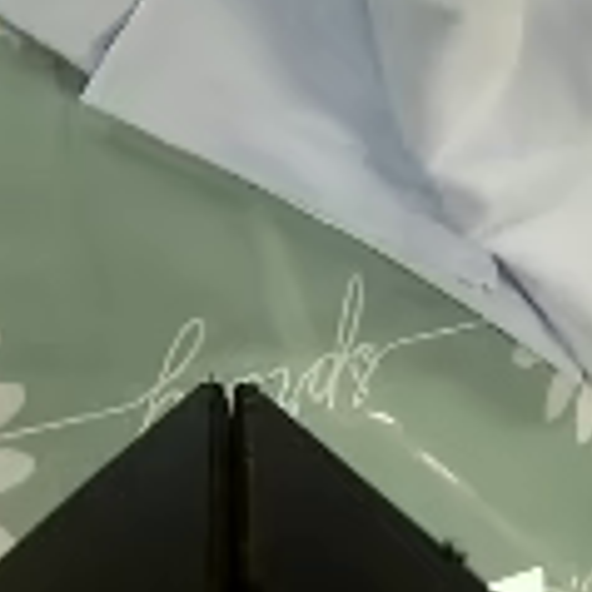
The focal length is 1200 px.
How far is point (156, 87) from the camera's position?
14.21 inches

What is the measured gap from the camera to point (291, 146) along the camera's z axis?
0.390 m

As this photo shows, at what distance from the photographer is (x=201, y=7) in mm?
369

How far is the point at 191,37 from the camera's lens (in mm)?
367

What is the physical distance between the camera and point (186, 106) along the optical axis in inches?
14.46

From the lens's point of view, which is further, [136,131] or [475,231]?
[475,231]

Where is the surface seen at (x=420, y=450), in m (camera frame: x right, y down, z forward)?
(0.044, 0.055, 0.429)

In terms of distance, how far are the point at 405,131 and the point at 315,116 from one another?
3.7 cm

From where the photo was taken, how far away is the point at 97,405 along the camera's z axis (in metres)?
0.352

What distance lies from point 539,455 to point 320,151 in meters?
0.154

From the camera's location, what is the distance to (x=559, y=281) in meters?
0.465

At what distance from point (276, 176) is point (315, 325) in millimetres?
52

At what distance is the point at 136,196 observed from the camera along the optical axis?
1.174 ft

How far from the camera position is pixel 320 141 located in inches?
15.63

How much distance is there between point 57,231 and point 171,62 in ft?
0.213

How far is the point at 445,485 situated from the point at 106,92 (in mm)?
189

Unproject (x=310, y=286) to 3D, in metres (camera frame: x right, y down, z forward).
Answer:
(0.005, -0.003, 0.397)

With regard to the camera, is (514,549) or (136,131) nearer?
(136,131)

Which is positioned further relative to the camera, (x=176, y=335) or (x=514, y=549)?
(x=514, y=549)

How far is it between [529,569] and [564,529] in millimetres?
23

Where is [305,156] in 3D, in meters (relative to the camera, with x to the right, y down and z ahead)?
(0.003, -0.046, 0.394)
